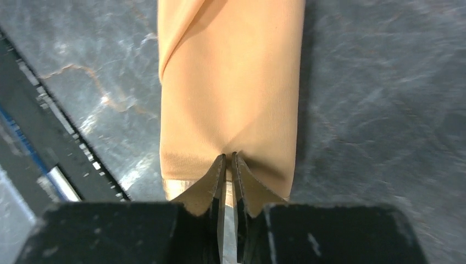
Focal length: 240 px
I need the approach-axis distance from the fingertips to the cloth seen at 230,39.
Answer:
4.9cm forward.
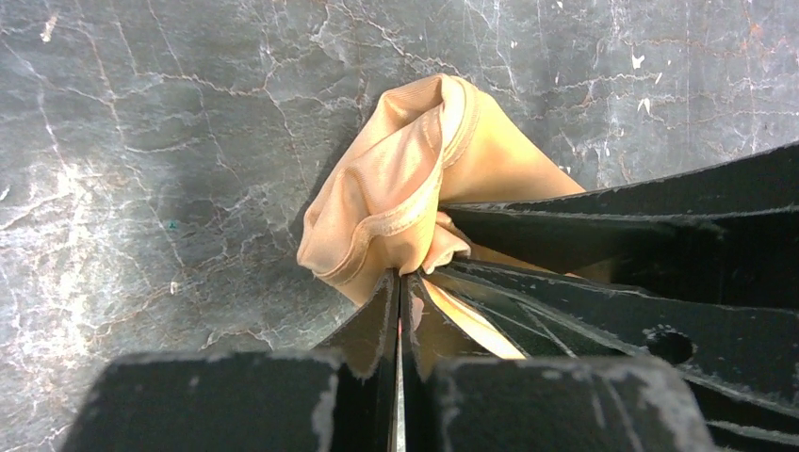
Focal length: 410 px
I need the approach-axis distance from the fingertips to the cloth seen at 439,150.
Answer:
2.0cm forward.
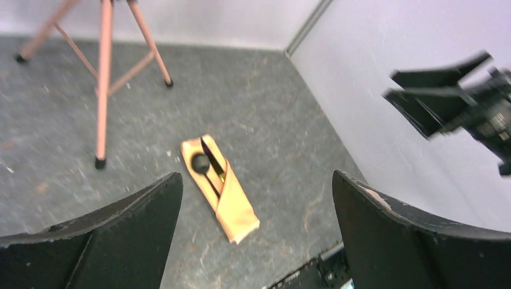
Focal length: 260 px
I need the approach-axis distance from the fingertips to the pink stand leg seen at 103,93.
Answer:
26.4cm forward.
